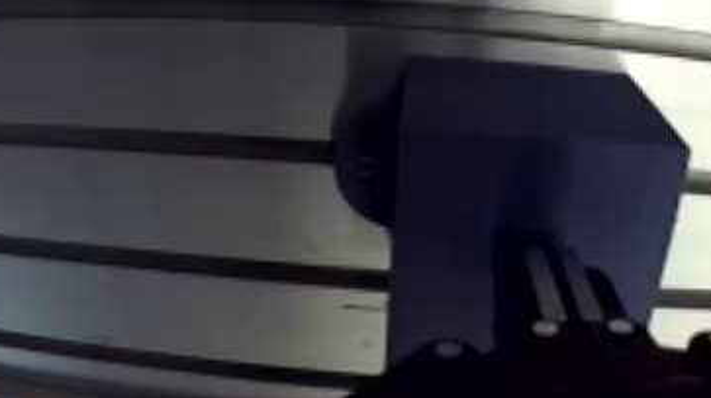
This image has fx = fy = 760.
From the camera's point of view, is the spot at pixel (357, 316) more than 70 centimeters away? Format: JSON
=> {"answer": false}
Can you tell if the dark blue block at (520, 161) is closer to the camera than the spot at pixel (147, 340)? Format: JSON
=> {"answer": true}
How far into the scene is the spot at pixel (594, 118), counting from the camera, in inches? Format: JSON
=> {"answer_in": 7.7}
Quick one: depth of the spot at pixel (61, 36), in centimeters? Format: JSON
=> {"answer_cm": 25.2}
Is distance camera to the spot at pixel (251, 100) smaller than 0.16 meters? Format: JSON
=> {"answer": false}
